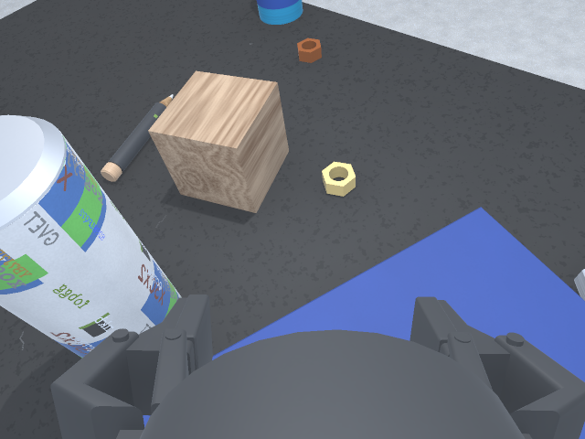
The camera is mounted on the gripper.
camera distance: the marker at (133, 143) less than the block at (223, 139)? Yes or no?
no
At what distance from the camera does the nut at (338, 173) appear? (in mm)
about 279 mm
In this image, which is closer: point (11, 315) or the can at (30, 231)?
the can at (30, 231)
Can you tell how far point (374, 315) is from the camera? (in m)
about 0.182 m
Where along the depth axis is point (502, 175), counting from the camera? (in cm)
about 26.8 cm
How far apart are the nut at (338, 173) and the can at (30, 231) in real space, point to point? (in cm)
about 19.4 cm
